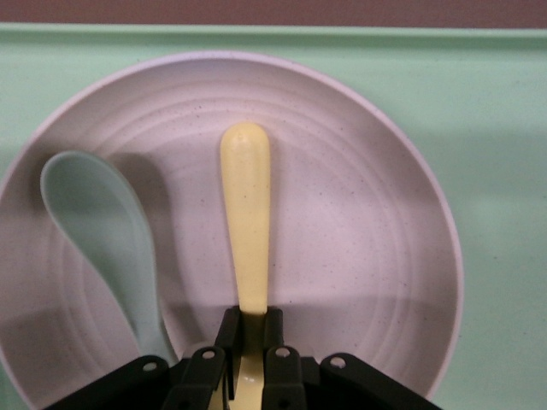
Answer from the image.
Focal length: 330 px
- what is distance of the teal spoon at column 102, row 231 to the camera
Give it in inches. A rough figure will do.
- The teal spoon at column 102, row 231 sits about 6in away.
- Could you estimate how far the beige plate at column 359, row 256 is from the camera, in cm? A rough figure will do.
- Depth: 16cm.
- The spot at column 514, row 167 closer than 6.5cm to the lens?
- No.
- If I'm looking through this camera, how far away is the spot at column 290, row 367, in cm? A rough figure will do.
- The spot at column 290, row 367 sits about 11cm away.
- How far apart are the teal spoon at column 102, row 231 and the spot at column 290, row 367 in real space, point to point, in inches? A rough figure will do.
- Estimated: 4in.
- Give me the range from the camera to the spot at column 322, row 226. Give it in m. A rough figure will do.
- About 0.15m from the camera.
